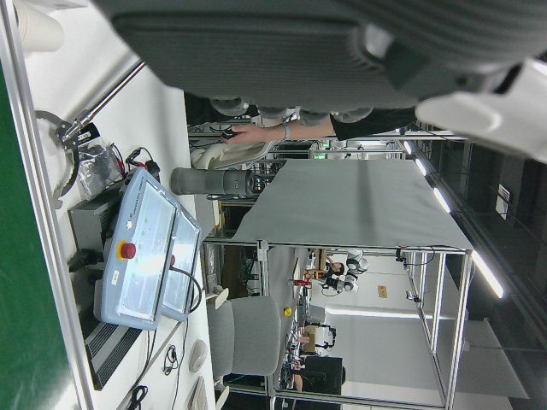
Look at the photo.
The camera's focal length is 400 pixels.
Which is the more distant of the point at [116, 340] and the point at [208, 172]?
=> The point at [208, 172]
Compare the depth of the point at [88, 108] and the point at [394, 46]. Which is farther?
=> The point at [88, 108]
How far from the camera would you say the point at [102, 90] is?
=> 0.802 meters
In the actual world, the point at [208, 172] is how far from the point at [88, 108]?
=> 0.469 meters
